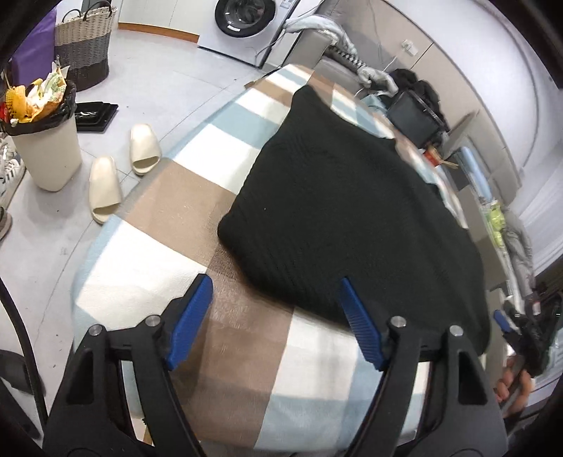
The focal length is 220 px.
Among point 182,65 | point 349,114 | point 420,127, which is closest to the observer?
point 349,114

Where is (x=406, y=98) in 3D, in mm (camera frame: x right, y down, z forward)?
(754, -703, 929)

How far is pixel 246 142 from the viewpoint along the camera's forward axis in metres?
0.214

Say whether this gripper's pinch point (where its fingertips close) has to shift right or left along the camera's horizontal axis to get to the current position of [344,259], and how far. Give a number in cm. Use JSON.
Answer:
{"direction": "right", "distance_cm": 6.0}

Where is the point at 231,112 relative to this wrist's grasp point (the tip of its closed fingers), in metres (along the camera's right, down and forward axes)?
(-0.053, -0.164, 0.101)

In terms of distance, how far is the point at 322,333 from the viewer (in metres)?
0.145

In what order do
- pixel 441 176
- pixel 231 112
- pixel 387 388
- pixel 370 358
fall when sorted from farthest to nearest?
pixel 441 176 > pixel 231 112 > pixel 370 358 > pixel 387 388

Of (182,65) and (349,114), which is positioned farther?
(182,65)

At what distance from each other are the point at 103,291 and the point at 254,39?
2.119 metres

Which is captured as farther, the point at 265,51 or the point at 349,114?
the point at 265,51

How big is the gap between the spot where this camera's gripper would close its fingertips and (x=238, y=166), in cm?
11.0

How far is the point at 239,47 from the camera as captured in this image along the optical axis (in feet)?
4.921

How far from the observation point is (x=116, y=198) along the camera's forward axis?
59.6cm

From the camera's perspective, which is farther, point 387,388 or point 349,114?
point 349,114

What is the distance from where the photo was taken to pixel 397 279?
203mm

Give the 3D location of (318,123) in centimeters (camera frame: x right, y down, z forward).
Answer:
(5.9, -13.3, 26.9)

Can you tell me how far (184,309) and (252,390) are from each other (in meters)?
0.078

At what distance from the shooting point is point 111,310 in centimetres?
9.3

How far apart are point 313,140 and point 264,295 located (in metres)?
0.185

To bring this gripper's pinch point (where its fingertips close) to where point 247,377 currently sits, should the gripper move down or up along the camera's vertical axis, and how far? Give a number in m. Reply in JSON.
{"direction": "down", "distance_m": 0.063}

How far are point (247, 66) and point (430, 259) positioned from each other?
2070 mm

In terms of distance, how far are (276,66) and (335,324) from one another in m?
2.088

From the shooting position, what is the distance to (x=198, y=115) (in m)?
1.021

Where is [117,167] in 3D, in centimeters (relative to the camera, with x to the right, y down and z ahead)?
(-64.2, -21.6, 68.8)

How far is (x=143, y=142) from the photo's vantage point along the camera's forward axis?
73.0 centimetres

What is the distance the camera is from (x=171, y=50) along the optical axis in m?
1.348

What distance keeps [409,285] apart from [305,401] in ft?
0.565
